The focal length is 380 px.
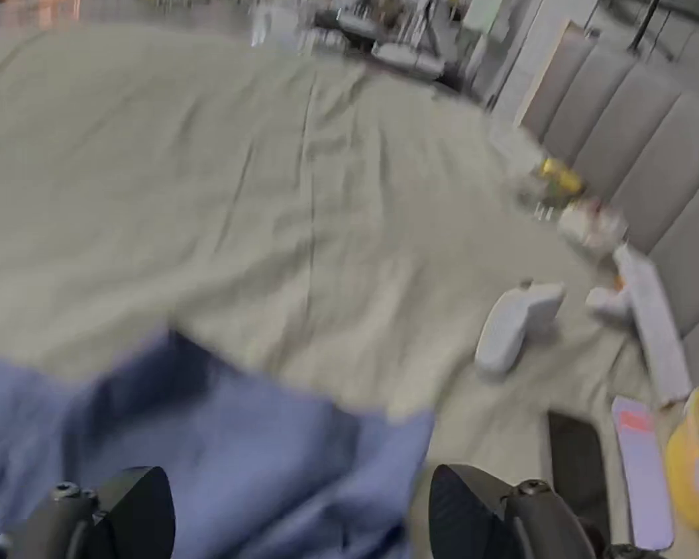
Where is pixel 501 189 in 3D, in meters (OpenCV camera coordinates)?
(0.243, -0.145, 0.564)

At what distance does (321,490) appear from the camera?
0.180 m

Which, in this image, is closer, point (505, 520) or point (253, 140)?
point (505, 520)

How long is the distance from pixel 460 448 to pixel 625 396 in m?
0.257

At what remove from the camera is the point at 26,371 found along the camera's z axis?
163 mm

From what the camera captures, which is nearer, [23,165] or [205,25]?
[23,165]

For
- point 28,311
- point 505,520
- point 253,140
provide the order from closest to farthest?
1. point 505,520
2. point 28,311
3. point 253,140

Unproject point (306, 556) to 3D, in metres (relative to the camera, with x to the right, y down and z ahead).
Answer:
(-0.018, 0.140, 0.156)

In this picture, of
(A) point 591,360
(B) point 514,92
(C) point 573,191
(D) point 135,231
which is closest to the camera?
(D) point 135,231

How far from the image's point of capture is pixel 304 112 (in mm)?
527

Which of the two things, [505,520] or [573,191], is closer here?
[505,520]

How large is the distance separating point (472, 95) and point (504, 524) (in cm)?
417.4

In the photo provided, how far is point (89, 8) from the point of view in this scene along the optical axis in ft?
10.467

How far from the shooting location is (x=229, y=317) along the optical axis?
247 millimetres

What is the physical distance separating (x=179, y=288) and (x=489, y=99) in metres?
3.731

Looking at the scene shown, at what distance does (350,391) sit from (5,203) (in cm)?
33.9

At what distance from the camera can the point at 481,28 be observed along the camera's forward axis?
287.6 cm

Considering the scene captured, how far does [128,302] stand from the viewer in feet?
0.734

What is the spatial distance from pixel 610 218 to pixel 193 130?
64.0cm

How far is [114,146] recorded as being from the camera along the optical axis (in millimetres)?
337

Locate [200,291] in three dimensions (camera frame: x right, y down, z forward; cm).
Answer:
(-10.5, 0.7, 25.2)

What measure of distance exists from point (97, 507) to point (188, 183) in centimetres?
32.0

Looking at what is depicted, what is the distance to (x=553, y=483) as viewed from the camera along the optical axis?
234mm
